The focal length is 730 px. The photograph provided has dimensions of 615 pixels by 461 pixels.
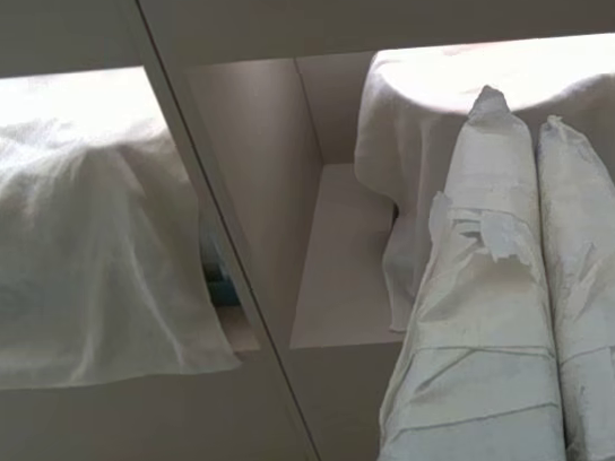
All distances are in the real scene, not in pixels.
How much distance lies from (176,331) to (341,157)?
1.149 ft

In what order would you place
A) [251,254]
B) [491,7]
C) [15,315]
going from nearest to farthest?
[491,7] → [251,254] → [15,315]

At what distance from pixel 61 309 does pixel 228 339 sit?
20.0 centimetres

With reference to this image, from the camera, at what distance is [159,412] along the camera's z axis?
1016 millimetres

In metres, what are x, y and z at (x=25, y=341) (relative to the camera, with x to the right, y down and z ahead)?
(-0.327, 0.131, 0.979)

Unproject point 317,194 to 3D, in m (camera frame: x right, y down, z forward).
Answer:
(0.018, -0.052, 1.059)

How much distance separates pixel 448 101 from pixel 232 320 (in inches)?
14.95

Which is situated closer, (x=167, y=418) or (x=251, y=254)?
(x=251, y=254)

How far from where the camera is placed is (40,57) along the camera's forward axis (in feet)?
2.136

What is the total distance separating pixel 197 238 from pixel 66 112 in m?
0.222

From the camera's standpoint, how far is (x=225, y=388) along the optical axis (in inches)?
38.08

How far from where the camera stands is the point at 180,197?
0.893 metres

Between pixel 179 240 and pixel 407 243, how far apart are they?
0.267 meters

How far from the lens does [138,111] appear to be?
91.8 centimetres

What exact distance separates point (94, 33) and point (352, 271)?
17.69 inches

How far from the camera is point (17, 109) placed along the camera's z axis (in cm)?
99.5

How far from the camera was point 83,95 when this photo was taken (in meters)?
0.967

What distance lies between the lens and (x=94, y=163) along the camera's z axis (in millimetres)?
884

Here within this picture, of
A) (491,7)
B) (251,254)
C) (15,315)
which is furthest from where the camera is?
(15,315)

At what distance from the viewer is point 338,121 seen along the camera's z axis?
105.6 cm

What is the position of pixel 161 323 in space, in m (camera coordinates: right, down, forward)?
(-0.162, 0.106, 0.915)

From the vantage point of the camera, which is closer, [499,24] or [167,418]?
[499,24]

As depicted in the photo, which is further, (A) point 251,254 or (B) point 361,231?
(B) point 361,231
